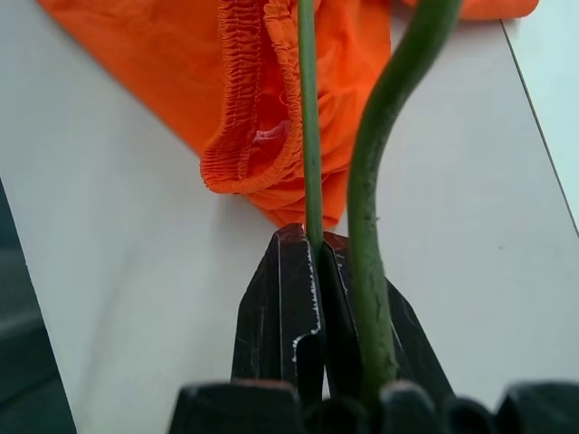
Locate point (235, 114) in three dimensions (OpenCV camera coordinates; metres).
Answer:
(-0.022, -0.045, 0.159)

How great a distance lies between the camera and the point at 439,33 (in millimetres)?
56

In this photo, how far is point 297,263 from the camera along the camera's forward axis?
0.229ft

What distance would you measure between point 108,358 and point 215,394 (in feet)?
0.66

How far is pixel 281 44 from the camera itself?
0.14 metres

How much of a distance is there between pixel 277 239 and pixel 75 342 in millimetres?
193

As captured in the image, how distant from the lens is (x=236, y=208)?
233 mm

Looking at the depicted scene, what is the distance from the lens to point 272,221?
0.23 m

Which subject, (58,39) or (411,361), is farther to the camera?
(58,39)

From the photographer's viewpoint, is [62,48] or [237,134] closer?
[237,134]

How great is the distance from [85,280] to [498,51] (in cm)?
33.2

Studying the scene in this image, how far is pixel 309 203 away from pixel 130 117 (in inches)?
7.86

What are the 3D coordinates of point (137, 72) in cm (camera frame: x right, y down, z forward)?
(-9.6, -9.3, 23.1)

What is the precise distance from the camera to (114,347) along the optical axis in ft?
0.70

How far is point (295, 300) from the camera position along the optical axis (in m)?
0.06

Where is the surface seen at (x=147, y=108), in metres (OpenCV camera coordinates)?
(-0.093, -0.073, 0.240)

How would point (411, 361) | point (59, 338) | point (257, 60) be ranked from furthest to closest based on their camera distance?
point (59, 338) > point (257, 60) > point (411, 361)

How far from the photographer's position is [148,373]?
216mm

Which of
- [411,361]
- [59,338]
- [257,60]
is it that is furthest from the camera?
[59,338]

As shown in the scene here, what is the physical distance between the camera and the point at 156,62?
23.0cm

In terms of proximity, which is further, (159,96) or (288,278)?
(159,96)

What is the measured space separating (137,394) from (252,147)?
0.16m

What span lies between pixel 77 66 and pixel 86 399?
0.21 m
